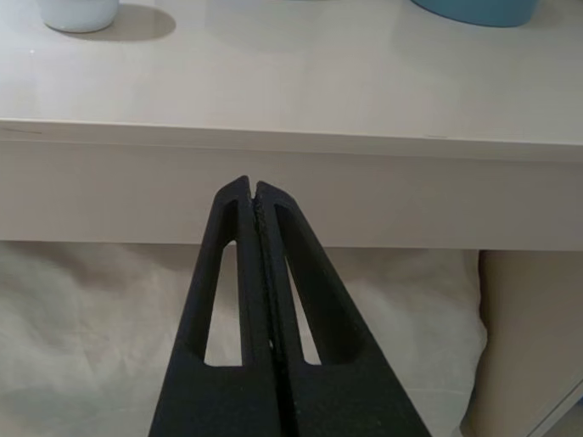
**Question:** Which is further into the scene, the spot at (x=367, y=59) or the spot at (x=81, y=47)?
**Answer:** the spot at (x=367, y=59)

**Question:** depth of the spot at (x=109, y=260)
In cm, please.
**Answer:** 61 centimeters

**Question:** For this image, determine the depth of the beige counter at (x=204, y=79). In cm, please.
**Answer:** 37 centimeters

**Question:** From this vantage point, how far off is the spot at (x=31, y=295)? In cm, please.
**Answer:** 59 centimeters

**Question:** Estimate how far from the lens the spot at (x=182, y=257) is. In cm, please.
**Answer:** 60 centimeters

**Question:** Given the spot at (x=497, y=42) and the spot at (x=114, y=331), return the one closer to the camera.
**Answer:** the spot at (x=497, y=42)

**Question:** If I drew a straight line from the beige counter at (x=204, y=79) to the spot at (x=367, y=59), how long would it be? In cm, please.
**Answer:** 13 centimeters

